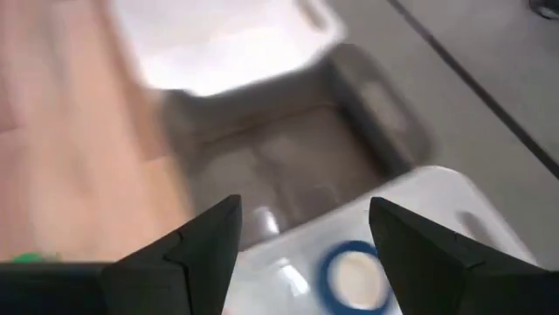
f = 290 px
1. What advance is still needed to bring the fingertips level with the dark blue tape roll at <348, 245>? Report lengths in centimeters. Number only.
8.5
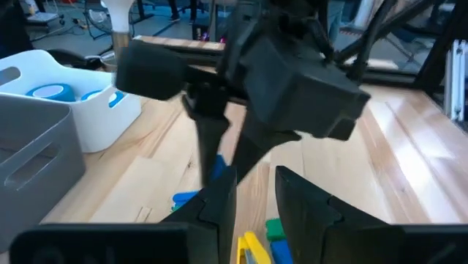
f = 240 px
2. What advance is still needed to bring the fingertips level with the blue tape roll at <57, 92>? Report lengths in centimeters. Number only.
28.0
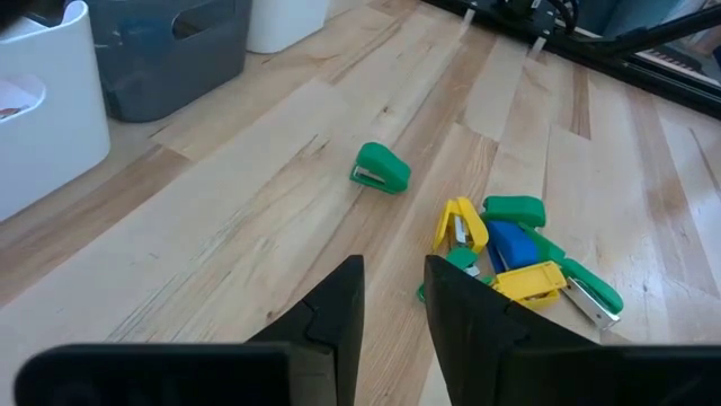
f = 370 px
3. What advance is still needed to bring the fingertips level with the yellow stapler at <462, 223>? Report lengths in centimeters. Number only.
11.1
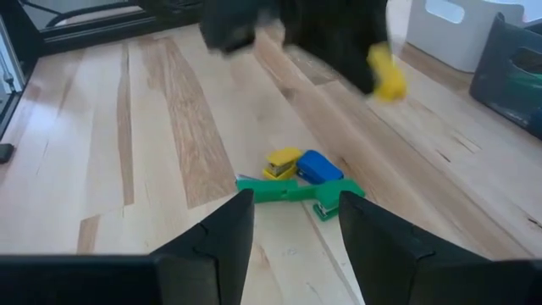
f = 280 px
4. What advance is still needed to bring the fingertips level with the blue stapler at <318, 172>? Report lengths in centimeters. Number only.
10.8
